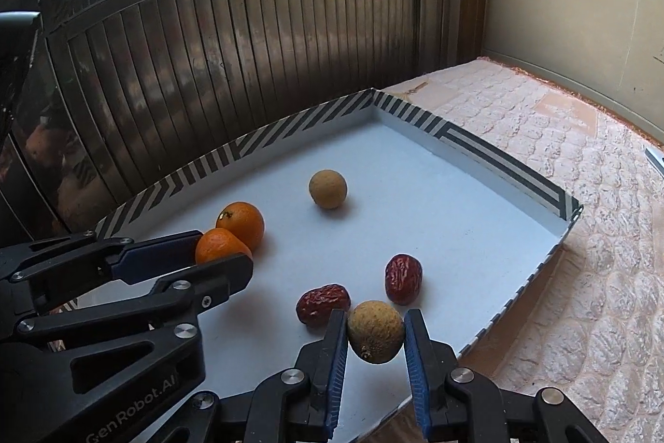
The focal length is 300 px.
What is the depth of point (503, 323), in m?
0.151
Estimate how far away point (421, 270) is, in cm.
16.1
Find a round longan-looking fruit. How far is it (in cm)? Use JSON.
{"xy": [328, 189], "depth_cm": 19.5}
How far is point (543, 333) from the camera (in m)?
0.146
